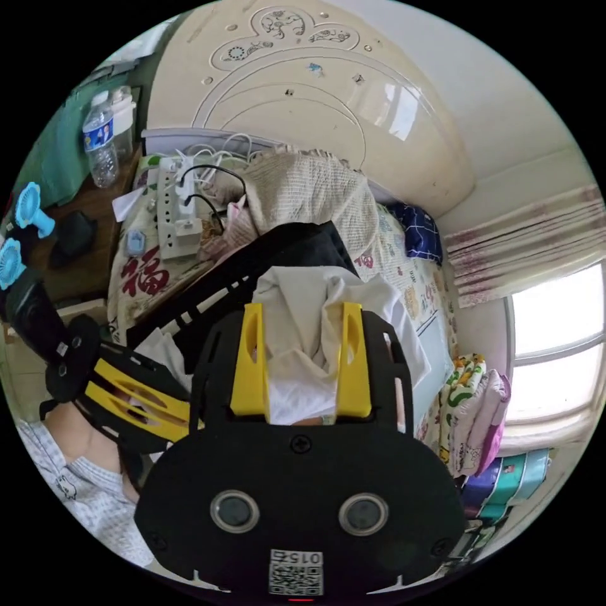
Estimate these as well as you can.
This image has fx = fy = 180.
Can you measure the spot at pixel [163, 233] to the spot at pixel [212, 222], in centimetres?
about 14.8 cm
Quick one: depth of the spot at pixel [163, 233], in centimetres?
about 34.3 cm
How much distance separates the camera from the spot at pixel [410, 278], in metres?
about 1.033 m
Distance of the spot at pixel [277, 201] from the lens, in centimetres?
about 42.6 cm
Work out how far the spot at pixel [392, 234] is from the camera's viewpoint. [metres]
about 0.993 m
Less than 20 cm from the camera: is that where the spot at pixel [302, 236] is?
no
